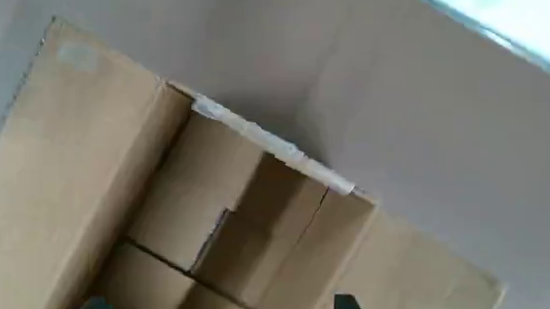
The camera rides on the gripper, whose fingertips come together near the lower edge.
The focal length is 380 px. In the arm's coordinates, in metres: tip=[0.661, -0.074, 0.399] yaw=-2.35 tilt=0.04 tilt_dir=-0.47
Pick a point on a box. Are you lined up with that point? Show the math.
Box: pixel (205, 212)
Going straight down, the gripper lands at: (245, 183)
Gap right in the picture ≈ -0.060 m
Gap up in the picture ≈ -0.043 m
Picture right, in the arm's axes = (cos(yaw), sin(yaw)) = (cos(-2.35), sin(-2.35)) = (-0.703, -0.711)
Picture up, in the arm's axes = (-sin(yaw), cos(yaw)) = (0.711, -0.703)
Move = gap right * picture right + gap up * picture up = -0.060 * (-0.703, -0.711) + (-0.043) * (0.711, -0.703) = (0.012, 0.073) m
New position = tip + move = (0.661, -0.074) + (0.012, 0.073) = (0.673, -0.001) m
Length of the move = sqrt(0.012^2 + 0.073^2) = 0.074 m
Lined up (within 0.02 m)? 0.074 >= 0.02, so no
